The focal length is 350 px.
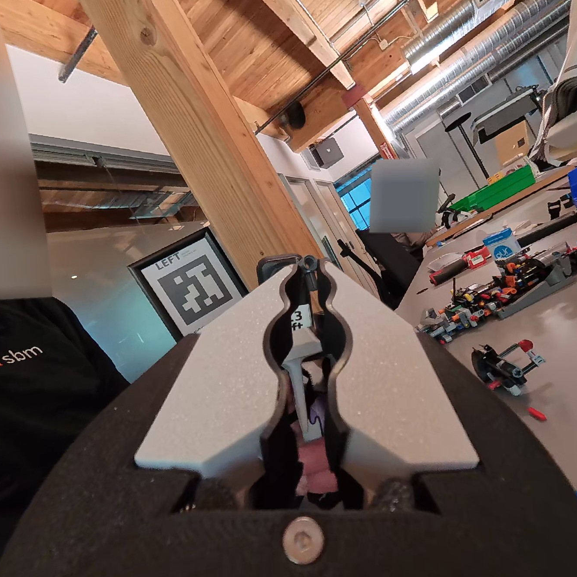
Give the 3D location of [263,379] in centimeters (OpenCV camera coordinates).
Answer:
(-0.5, 2.1, 8.0)

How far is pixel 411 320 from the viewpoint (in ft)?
2.274

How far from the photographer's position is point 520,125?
196.4 cm

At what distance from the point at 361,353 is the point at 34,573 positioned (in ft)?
0.227

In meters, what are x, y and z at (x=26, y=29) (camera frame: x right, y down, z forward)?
(-1.595, -1.579, 2.302)

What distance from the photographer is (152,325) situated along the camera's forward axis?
11.131 feet

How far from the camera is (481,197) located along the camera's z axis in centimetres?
179.2

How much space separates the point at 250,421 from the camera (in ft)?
0.230

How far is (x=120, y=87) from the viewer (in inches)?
115.96

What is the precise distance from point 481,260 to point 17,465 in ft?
2.912

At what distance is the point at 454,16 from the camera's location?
3965 millimetres

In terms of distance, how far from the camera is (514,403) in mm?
275

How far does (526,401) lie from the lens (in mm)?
270

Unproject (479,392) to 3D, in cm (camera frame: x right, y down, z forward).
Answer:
(4.3, 2.3, 7.5)
